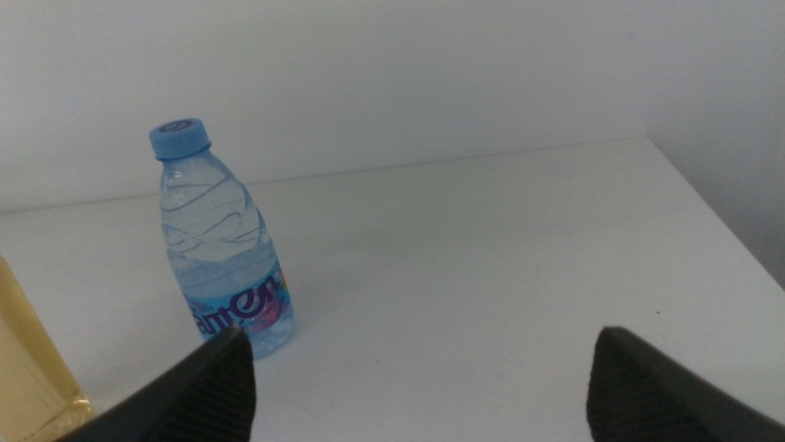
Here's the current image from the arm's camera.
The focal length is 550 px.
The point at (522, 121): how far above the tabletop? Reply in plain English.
The point at (522, 121) is 3.9 cm above the tabletop.
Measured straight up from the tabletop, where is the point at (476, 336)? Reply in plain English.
Measured up from the tabletop, the point at (476, 336) is at 0.0 cm.
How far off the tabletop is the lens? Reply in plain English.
The camera is 24.8 cm above the tabletop.
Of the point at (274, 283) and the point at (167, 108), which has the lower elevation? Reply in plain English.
Of the point at (274, 283) and the point at (167, 108), the point at (274, 283) is lower.
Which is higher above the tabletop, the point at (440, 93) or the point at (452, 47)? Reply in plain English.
Of the point at (440, 93) and the point at (452, 47), the point at (452, 47) is higher.
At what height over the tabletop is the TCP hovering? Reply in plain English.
To bring its tips level with the tabletop, the hand must descend 16.3 cm.
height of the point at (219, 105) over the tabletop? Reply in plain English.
The point at (219, 105) is 10.1 cm above the tabletop.
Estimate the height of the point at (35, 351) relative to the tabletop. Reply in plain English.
Relative to the tabletop, the height of the point at (35, 351) is 6.1 cm.
